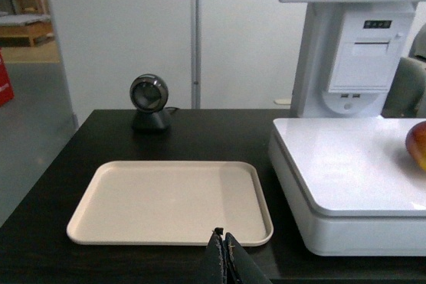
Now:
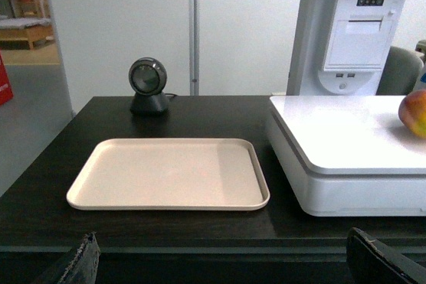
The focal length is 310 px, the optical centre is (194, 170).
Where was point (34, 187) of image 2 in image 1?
[34, 216]
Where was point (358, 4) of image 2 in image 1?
[365, 26]
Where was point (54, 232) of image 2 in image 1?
[54, 270]
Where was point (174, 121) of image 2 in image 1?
[176, 139]
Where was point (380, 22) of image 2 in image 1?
[387, 44]
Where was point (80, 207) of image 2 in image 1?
[80, 242]
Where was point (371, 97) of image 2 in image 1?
[376, 120]
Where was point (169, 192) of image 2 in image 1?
[171, 224]
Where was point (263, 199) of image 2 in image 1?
[267, 234]
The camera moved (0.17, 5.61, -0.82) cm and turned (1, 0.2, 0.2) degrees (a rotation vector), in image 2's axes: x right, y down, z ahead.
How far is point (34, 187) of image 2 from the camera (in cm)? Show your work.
Same point in image 1: (34, 216)
Lens distortion: small
Without the rotation = (34, 216) rotated by (-1, -0.2, -0.2) degrees = (32, 222)
Disparity in y = 222 − 187 = 35 px
Pixels from centre = 222 − 170 = 52 px
Depth = (focal length × move down − pixels from centre × move ahead) ÷ disparity = (310 × 5.61 − 52 × (-0.82)) ÷ 35 = (1739.1 − (-42.64)) ÷ 35 = 1781.74 ÷ 35 = 50.9 cm
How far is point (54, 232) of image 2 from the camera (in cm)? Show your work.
Same point in image 1: (54, 270)
Lens distortion: small
Without the rotation = (54, 270) rotated by (-1, -0.2, -0.2) degrees = (52, 277)
Disparity in y = 277 − 232 = 45 px
Pixels from centre = 277 − 170 = 107 px
Depth = (focal length × move down − pixels from centre × move ahead) ÷ disparity = (310 × 5.61 − 107 × (-0.82)) ÷ 45 = (1739.1 − (-87.74)) ÷ 45 = 1826.84 ÷ 45 = 40.6 cm
